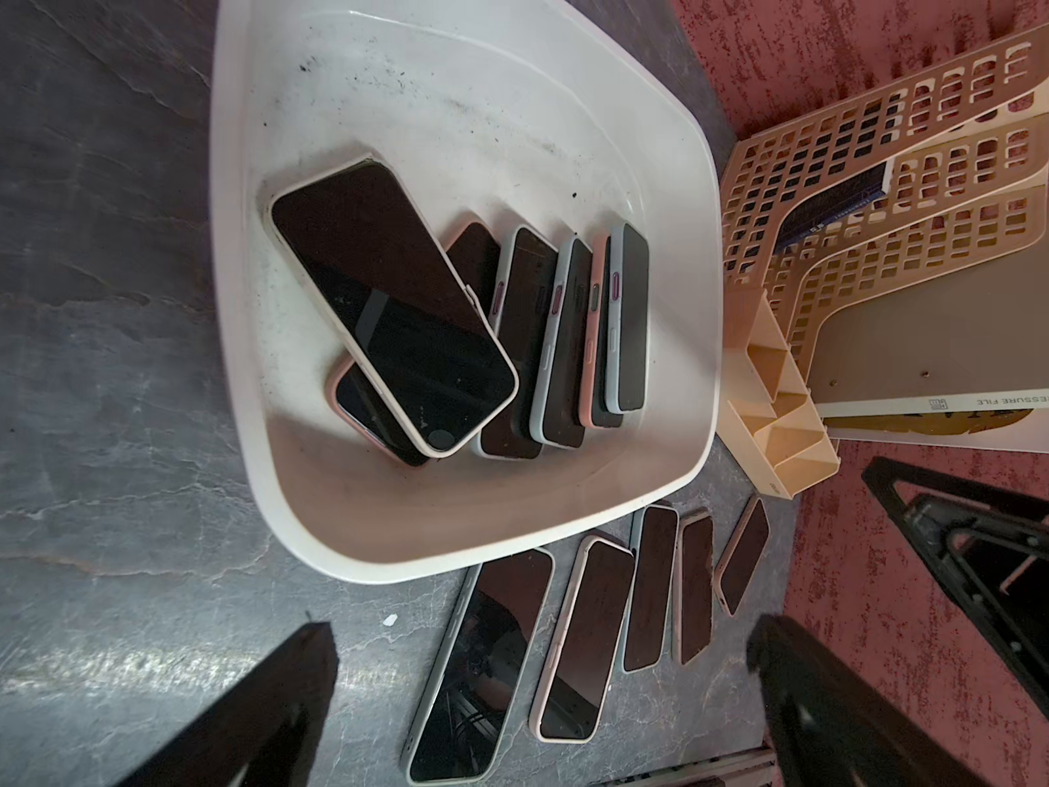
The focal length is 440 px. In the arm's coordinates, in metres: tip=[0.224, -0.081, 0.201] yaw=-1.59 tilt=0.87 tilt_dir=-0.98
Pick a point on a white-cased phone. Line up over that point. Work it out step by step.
White-cased phone: at (391, 307)
Spot straight below the gripper: (297, 490)
Error right in the picture ≈ 0.039 m
Error up in the picture ≈ 0.090 m
Picture right, in the arm's axes = (cos(yaw), sin(yaw)) = (cos(-1.59), sin(-1.59)) = (-0.019, -1.000)
Picture up, in the arm's axes = (-sin(yaw), cos(yaw)) = (1.000, -0.019)
Move = error right × picture right + error up × picture up = 0.039 × (-0.019, -1.000) + 0.090 × (1.000, -0.019) = (0.089, -0.041) m
Goal = tip + move = (0.224, -0.081) + (0.089, -0.041) = (0.313, -0.122) m
Length of the move = √(0.089² + (-0.041)²) = 0.098 m
Lined up before the move (within 0.02 m)? 0.098 ≥ 0.02, so no
